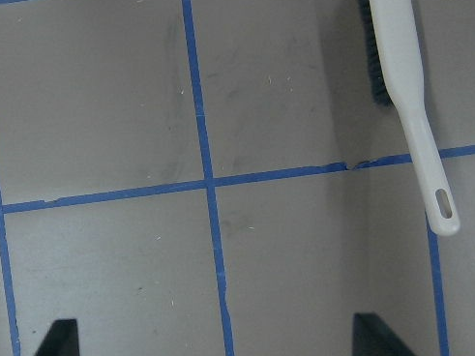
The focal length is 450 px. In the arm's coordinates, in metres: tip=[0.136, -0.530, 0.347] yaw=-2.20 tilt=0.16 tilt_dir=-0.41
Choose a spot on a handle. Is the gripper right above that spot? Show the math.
Handle: at (440, 206)
Going straight down, the gripper lands at: (203, 230)
Gap right in the picture ≈ 0.218 m
Gap up in the picture ≈ 0.026 m
Picture right, in the arm's axes = (cos(yaw), sin(yaw)) = (cos(-2.20), sin(-2.20)) = (-0.589, -0.808)
Picture up, in the arm's axes = (-sin(yaw), cos(yaw)) = (0.808, -0.589)
Move = gap right × picture right + gap up × picture up = 0.218 × (-0.589, -0.808) + 0.026 × (0.808, -0.589) = (-0.107, -0.191) m
New position = tip + move = (0.136, -0.530) + (-0.107, -0.191) = (0.029, -0.721) m
Distance to move = √((-0.107)² + (-0.191)²) = 0.219 m
Lined up (within 0.02 m)? 0.219 ≥ 0.02, so no
